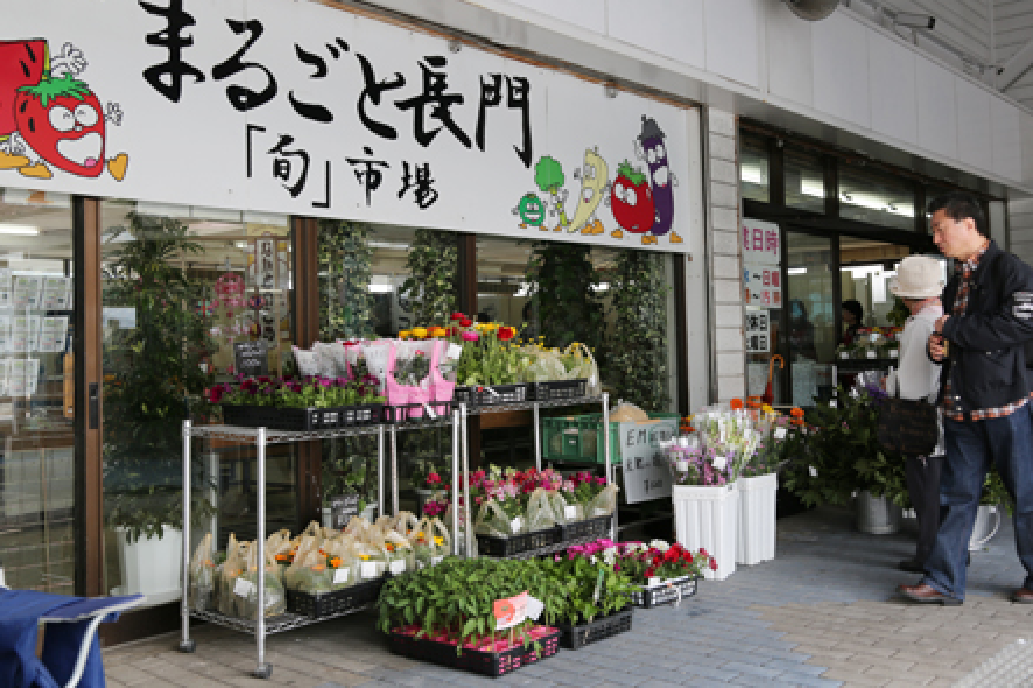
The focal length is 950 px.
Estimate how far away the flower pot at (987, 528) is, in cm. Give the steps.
Endpoints: (991, 504), (979, 551)
Real span ≈ 31.9 cm
Span in pixels = sqrt((991 - 979)^2 + (551 - 504)^2) = 49 px
Depth = focal length * real span / span in pixels = 950 * 31.9 / 49 = 618.5 cm
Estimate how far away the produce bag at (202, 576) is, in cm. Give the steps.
Endpoints: (205, 534), (202, 610)
Real span ≈ 36.0 cm
Span in pixels = sqrt((205 - 202)^2 + (610 - 534)^2) = 76 px
Depth = focal length * real span / span in pixels = 950 * 36.0 / 76 = 450.0 cm
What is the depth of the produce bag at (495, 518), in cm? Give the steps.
Endpoints: (475, 518), (520, 518)
Real span ≈ 23.9 cm
Span in pixels = 520 - 475 = 45 px
Depth = focal length * real span / span in pixels = 950 * 23.9 / 45 = 504.6 cm
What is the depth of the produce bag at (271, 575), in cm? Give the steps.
Endpoints: (247, 541), (253, 620)
Real span ≈ 35.7 cm
Span in pixels = sqrt((253 - 247)^2 + (620 - 541)^2) = 79 px
Depth = focal length * real span / span in pixels = 950 * 35.7 / 79 = 429.3 cm
